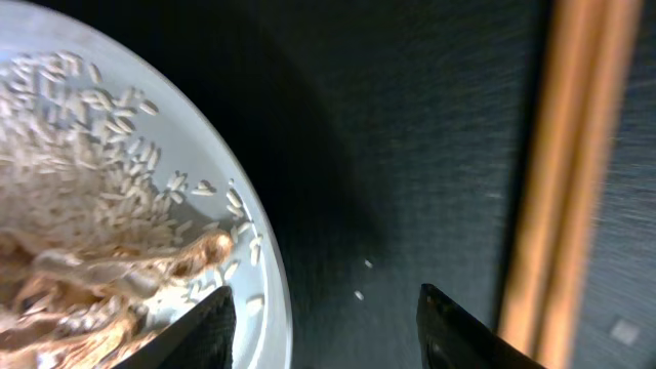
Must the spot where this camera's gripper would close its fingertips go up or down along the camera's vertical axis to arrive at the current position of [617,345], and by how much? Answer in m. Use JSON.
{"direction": "down", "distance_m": 0.017}

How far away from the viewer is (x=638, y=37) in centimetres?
8.6

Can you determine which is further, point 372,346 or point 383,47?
point 372,346

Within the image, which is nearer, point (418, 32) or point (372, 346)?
point (418, 32)

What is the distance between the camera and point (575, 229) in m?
0.10

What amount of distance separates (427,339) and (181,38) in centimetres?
11.5

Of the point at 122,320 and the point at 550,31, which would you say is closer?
the point at 550,31

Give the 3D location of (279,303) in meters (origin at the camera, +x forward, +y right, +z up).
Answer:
(0.112, -0.017, -0.040)

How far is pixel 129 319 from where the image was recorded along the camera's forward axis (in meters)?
0.12

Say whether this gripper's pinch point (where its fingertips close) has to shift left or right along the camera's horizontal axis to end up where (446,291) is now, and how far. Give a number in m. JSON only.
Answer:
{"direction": "right", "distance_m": 0.040}

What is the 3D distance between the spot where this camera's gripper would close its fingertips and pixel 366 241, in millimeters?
25

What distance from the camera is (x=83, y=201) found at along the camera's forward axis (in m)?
0.11

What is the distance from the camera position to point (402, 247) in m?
0.11

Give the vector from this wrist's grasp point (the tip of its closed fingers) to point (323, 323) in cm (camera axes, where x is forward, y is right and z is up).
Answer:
(2.4, -0.1, -1.6)

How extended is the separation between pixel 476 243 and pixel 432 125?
0.130 feet

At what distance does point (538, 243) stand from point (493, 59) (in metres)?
0.06

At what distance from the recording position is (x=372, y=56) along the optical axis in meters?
0.10

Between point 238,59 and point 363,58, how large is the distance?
0.04 meters

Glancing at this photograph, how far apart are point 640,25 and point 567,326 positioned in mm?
89

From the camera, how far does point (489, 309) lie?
10.8cm

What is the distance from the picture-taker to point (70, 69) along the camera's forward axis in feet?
0.35

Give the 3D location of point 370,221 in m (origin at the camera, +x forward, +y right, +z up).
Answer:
(0.108, 0.014, -0.012)

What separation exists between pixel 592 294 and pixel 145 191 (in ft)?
0.48

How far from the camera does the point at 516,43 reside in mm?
91

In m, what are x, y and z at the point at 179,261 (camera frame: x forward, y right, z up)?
(0.111, -0.050, -0.026)
